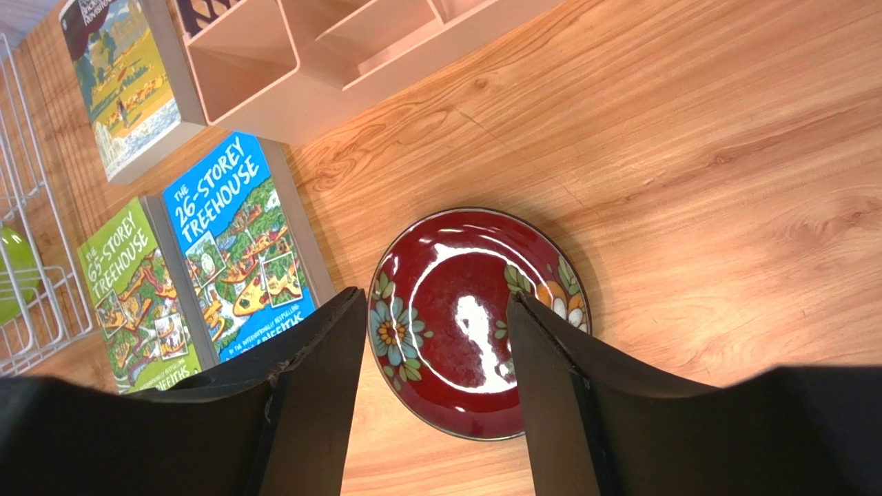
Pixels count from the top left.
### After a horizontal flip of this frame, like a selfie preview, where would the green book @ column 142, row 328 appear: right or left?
right

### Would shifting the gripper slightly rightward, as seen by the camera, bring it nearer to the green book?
no

